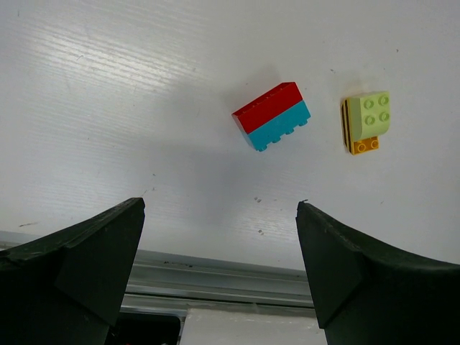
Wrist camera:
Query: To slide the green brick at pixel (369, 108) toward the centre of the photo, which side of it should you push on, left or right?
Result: Right.
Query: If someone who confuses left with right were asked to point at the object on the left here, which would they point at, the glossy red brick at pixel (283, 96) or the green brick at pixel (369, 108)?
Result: The green brick.
